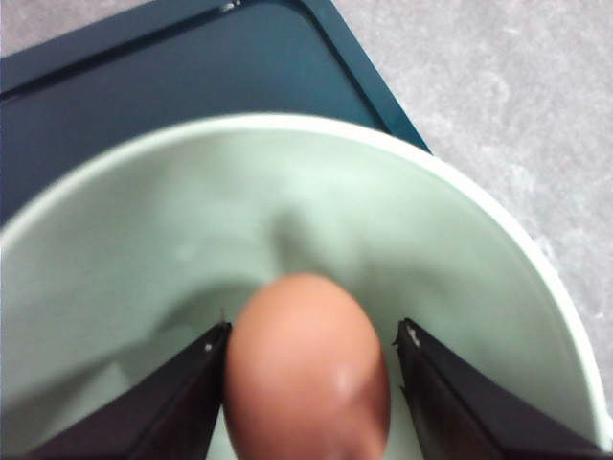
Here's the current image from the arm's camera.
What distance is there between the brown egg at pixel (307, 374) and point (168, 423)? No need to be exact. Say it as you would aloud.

Three centimetres

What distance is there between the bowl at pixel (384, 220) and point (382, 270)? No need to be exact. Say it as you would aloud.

Two centimetres

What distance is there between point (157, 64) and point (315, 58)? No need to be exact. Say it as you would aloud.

Six centimetres

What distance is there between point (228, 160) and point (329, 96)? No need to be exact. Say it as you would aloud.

Eight centimetres

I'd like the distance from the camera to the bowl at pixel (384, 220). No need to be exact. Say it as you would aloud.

Twelve centimetres

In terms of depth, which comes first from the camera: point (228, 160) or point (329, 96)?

Point (228, 160)

